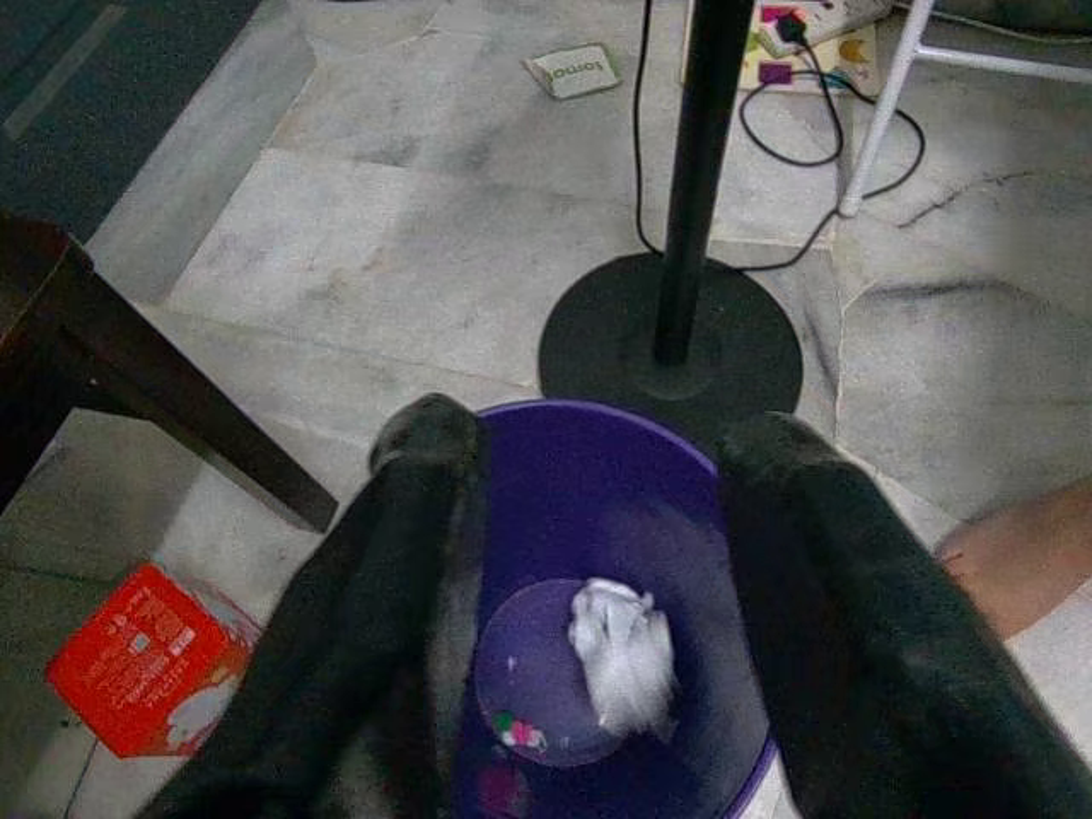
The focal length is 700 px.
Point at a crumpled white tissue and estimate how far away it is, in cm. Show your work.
Position in the image: (623, 659)
Edges: (609, 581), (637, 730)
Size in pixels = sqrt((637 - 609)^2 + (730 - 581)^2) = 152 px
Actual size: about 12.4 cm
Depth = focal length * actual size / size in pixels = 700 * 12.4 / 152 = 57.1 cm
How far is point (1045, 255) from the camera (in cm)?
80.7
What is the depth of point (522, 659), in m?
0.640
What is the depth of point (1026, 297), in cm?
78.5
